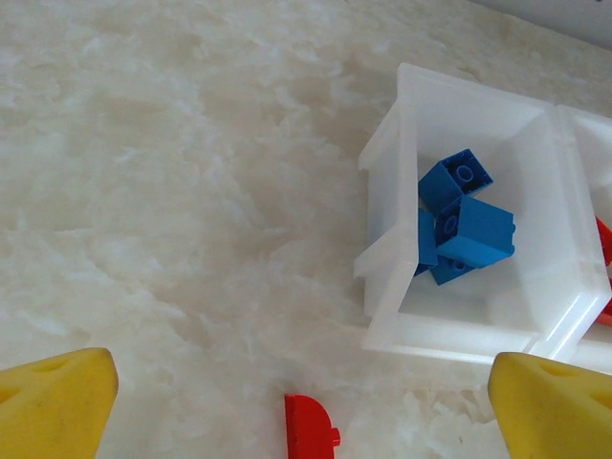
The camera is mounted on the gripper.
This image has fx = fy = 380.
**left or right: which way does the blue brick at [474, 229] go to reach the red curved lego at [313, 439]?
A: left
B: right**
A

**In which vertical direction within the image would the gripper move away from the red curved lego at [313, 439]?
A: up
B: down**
A

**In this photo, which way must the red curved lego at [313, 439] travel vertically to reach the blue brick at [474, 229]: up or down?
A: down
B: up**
B

